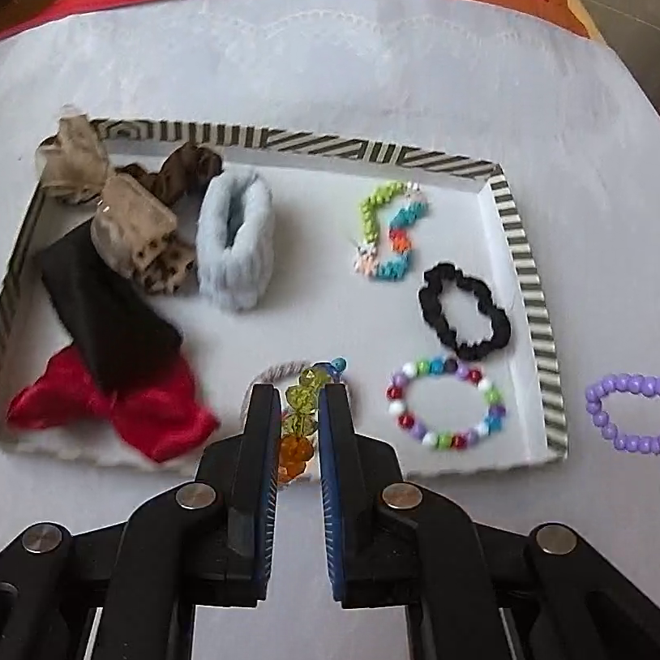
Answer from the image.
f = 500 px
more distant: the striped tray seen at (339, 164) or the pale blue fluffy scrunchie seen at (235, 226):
striped tray
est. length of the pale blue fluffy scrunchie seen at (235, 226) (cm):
9
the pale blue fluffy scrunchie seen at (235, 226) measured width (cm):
4
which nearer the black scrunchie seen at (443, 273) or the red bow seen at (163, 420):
red bow
